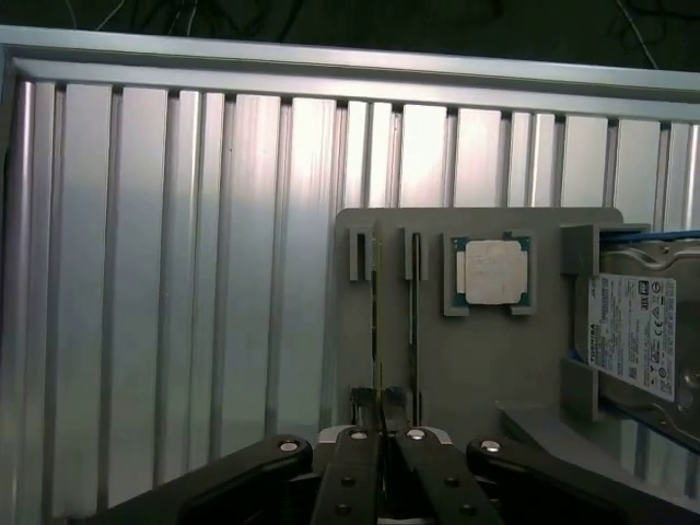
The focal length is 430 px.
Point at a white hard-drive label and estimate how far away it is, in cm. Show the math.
Pixel: (630, 308)
Edges: (631, 383), (633, 277)
Size in pixels = √((633 - 631)² + (383 - 277)²) = 106 px
True size ≈ 6.1 cm
Distance from the camera = focal length · true size / size in pixels = 430 · 6.1 / 106 = 24.7 cm
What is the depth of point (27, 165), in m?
0.30
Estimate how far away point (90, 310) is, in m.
0.31
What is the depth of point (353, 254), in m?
0.28
